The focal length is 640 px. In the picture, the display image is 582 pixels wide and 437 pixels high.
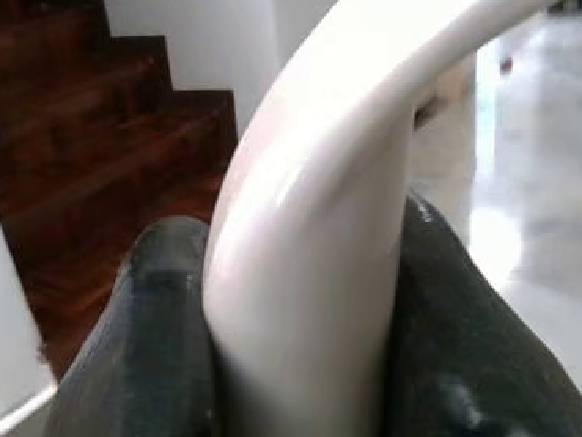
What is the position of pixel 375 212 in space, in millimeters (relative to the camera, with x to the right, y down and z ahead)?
(7, 0, 59)

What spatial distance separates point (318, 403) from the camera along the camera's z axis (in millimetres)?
68

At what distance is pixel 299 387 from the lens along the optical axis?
66mm

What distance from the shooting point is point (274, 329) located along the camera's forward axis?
0.063 meters

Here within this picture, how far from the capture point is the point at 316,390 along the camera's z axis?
0.067 meters

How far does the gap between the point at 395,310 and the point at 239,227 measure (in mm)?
18

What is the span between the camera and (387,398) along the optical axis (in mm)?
67

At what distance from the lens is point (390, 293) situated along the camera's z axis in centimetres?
6.4

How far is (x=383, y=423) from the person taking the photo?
0.070 meters

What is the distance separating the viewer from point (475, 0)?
80 mm

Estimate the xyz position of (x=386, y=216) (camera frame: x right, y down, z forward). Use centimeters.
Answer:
(0.9, 0.0, 6.0)

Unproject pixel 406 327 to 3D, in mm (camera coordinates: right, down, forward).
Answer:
(11, 11, 63)

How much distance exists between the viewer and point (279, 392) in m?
0.067
